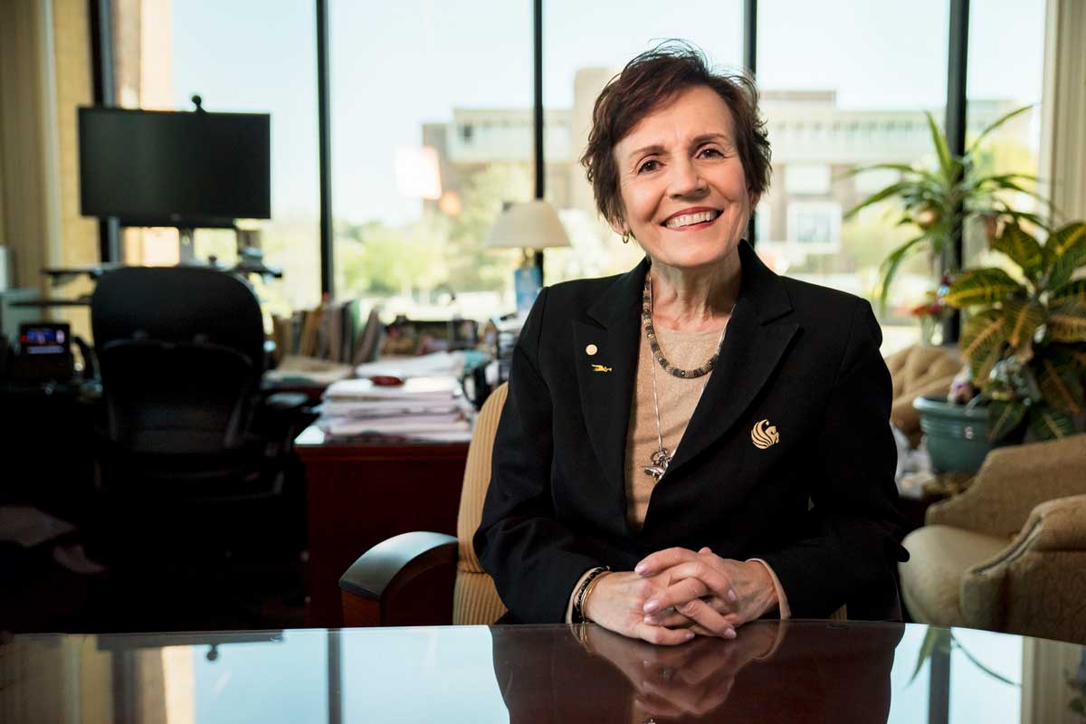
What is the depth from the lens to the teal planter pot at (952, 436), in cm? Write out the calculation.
Edges: (946, 398), (946, 475)
Actual size parallel to the image plane ≈ 26.5 cm
Size in the image = 475 − 398 = 77 px
Focal length ≈ 990 px
Depth = focal length × actual size ÷ size in the image = 990 × 26.5 ÷ 77 = 340.7 cm
